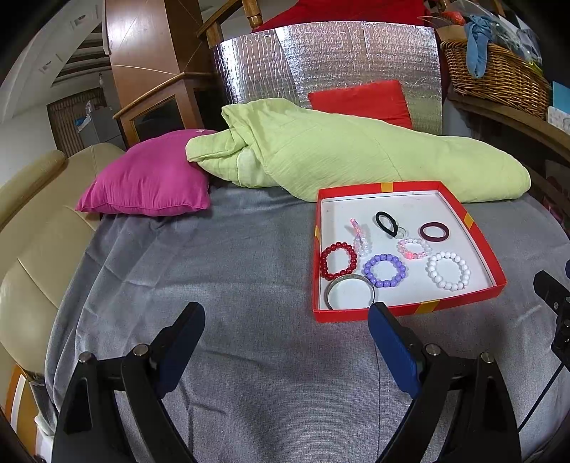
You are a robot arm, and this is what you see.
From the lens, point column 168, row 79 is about 23 inches away.
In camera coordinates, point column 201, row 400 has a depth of 7 inches.
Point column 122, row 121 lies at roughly 28 inches from the camera.
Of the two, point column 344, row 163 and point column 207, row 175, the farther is point column 207, row 175.
